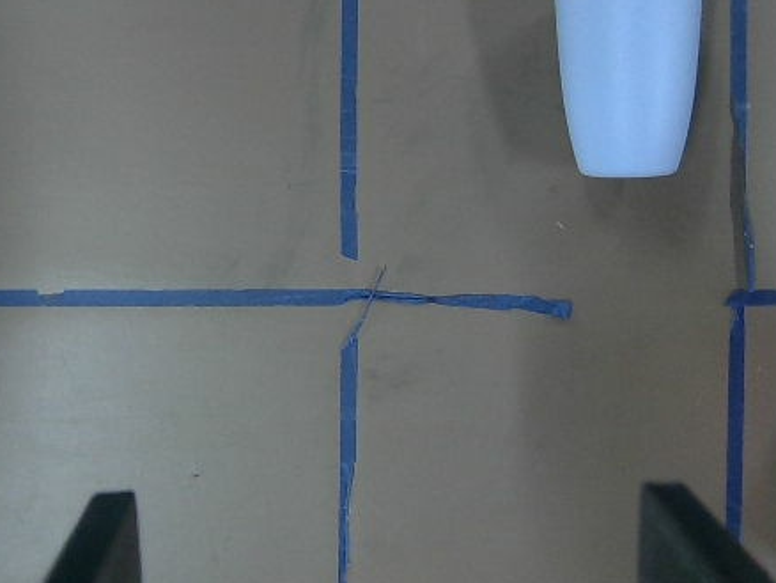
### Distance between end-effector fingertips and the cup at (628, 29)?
about 13.8 inches

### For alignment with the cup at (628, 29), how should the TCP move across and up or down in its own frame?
5.8 inches to the right, 4.9 inches up

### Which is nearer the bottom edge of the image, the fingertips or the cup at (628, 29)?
the fingertips

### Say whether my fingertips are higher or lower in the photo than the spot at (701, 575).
higher

